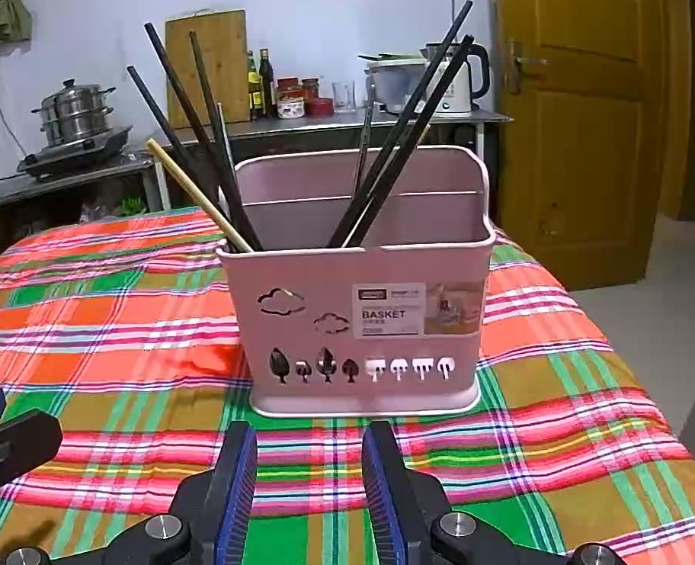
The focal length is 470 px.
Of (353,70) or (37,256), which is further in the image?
(353,70)

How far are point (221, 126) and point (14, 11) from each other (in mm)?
1832

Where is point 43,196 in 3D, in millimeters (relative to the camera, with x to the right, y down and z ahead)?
(-1042, -322, 1369)

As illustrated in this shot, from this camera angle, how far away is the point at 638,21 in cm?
134.1

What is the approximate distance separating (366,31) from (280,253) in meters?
1.66

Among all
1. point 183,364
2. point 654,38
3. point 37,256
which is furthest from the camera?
point 654,38

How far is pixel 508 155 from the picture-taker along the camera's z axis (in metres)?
1.50

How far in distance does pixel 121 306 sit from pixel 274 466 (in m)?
0.25

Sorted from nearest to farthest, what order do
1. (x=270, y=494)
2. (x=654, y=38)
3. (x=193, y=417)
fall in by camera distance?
(x=270, y=494), (x=193, y=417), (x=654, y=38)

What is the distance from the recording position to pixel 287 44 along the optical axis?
5.164 feet

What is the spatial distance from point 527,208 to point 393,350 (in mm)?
1509

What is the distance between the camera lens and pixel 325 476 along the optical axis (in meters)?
0.23

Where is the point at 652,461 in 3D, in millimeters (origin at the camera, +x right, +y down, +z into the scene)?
(176, 96, 211)

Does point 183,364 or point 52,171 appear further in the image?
point 52,171

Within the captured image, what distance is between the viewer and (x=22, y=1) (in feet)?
4.20

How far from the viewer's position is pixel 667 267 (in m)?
2.01

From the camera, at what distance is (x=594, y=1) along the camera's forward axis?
1.29m

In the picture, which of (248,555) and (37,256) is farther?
(37,256)

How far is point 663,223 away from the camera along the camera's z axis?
2.56 meters

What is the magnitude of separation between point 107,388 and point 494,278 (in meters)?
0.33

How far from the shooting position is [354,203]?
250mm

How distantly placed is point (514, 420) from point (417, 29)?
5.657 ft

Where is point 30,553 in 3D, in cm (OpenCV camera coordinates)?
(-5.3, 4.5, 5.6)
